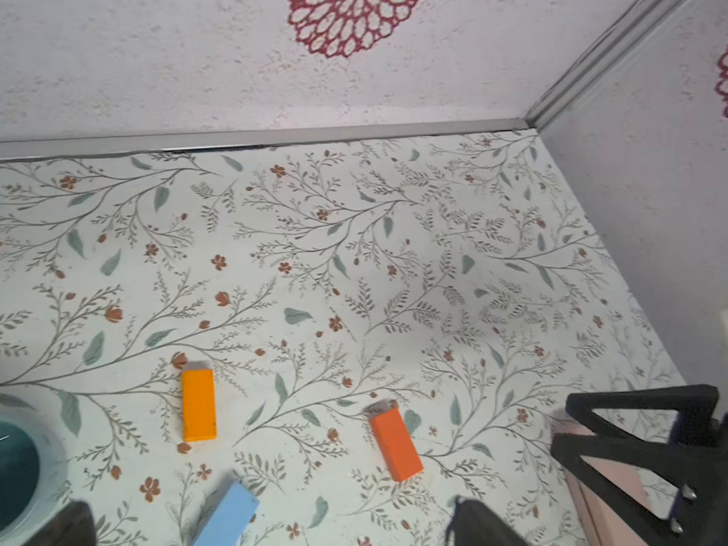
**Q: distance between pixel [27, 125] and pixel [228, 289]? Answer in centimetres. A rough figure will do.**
28

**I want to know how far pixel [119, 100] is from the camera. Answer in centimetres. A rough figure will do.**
41

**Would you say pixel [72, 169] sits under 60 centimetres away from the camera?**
yes

